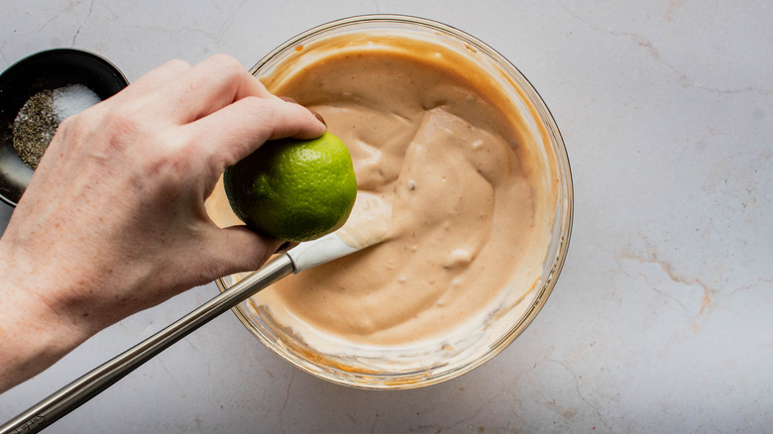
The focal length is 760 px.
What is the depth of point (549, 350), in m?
0.404
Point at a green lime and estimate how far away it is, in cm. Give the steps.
Location: (293, 187)
Endpoints: (228, 196), (356, 179)
Span in pixels = sqrt((356 - 228)^2 + (196 - 179)^2) = 129 px
Physical span: about 5.0 cm
Distance = focal length * physical span / span in pixels = 760 * 5.0 / 129 = 29.5 cm
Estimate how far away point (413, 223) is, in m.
0.388
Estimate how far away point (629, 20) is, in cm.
40.1
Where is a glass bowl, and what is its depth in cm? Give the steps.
Location: (511, 300)
Endpoints: (398, 386), (464, 33)
Span in pixels = sqrt((464 - 398)^2 + (386 - 33)^2) = 359 px
Physical span: about 18.4 cm
Distance = focal length * physical span / span in pixels = 760 * 18.4 / 359 = 39.0 cm
